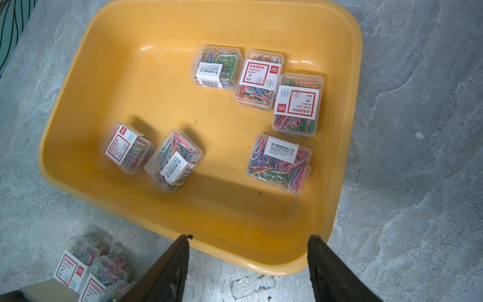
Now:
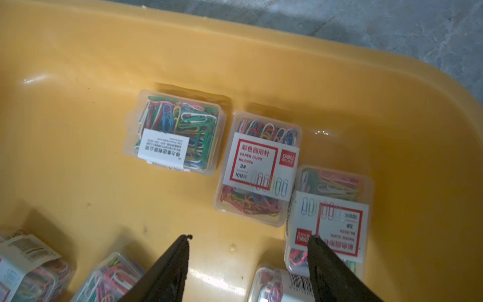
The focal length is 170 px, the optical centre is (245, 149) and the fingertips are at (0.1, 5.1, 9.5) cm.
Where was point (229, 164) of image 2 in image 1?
[242, 74]
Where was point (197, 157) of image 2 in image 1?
[226, 77]
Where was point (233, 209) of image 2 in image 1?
[245, 99]
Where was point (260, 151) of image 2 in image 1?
[259, 67]
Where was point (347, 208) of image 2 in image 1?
[306, 91]
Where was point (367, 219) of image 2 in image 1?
[318, 97]
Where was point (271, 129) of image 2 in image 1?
[267, 58]
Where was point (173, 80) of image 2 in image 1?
[215, 41]
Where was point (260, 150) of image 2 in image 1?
[259, 66]
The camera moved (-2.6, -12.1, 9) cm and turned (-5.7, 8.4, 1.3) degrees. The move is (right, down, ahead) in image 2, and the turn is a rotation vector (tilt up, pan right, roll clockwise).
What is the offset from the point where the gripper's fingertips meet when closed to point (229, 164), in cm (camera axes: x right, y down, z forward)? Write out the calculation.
Same point in image 1: (242, 74)
Lens distortion: small, but non-square pixels can throw off triangulation
Estimated depth ≈ 11.8 cm
Right of the camera = (x − centre x) × depth ÷ focal length = (229 − 245) × 11.8 ÷ 170 = -1.1 cm
Down from the camera = (y − centre y) × depth ÷ focal length = (164 − 149) × 11.8 ÷ 170 = 1.0 cm
From the fingertips = (right, down, depth) − fingertips = (-1.1, 1.0, 11.8) − (0.1, 5.1, 9.5) = (-1.2, -4.1, 2.3) cm
Between the fingers? no
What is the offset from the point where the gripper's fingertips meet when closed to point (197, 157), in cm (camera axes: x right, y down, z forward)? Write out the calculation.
Same point in image 1: (226, 77)
Lens distortion: small, but non-square pixels can throw off triangulation
Estimated depth ≈ 12.2 cm
Right of the camera = (x − centre x) × depth ÷ focal length = (197 − 245) × 12.2 ÷ 170 = -3.4 cm
Down from the camera = (y − centre y) × depth ÷ focal length = (157 − 149) × 12.2 ÷ 170 = 0.6 cm
From the fingertips = (right, down, depth) − fingertips = (-3.4, 0.6, 12.2) − (0.1, 5.1, 9.5) = (-3.5, -4.5, 2.7) cm
Between the fingers? no
